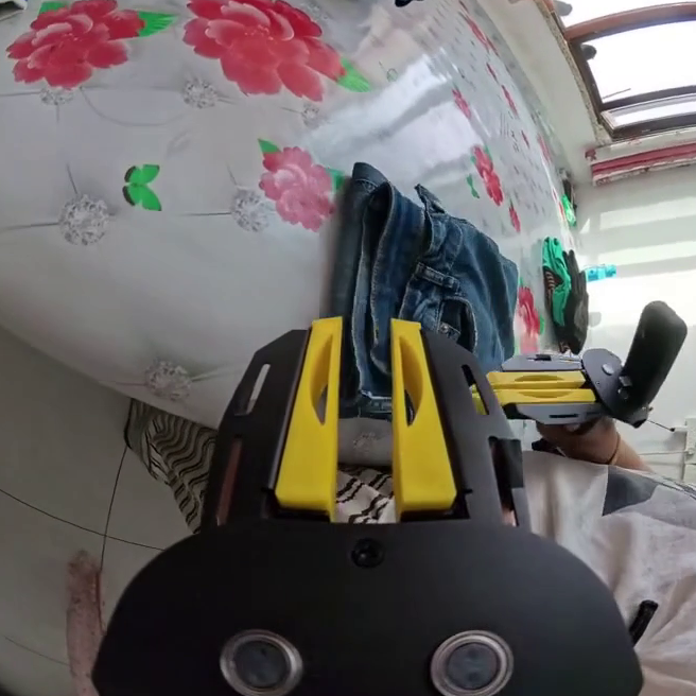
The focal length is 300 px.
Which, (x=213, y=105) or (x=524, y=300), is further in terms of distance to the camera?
(x=524, y=300)

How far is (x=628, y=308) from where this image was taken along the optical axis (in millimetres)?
1150

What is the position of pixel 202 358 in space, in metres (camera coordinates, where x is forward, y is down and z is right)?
(0.189, 0.008, -0.098)

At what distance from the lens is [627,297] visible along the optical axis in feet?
3.836

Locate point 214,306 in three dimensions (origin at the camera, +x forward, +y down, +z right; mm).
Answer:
(190, -27, -90)

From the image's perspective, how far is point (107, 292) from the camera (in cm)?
14.5

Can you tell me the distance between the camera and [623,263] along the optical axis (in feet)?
4.018

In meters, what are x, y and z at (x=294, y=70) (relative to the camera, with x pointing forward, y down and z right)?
(0.221, -0.280, -0.063)

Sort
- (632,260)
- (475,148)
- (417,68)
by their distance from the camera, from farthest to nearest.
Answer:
(632,260) > (475,148) > (417,68)

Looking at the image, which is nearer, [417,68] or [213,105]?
[213,105]

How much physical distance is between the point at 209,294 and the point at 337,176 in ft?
0.552

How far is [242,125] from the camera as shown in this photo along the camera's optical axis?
19.3 cm

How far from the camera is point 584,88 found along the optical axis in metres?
0.934

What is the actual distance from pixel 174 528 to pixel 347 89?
117.1 centimetres

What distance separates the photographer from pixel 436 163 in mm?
382

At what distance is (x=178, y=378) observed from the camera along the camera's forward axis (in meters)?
0.182

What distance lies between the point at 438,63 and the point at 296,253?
24.66 inches

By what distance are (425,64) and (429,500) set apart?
68.9 cm

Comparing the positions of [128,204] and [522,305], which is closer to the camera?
[128,204]

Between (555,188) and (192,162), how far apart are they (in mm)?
1781

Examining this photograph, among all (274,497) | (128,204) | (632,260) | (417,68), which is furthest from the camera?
(632,260)

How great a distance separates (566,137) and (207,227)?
2.254 m

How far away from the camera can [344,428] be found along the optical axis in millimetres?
268
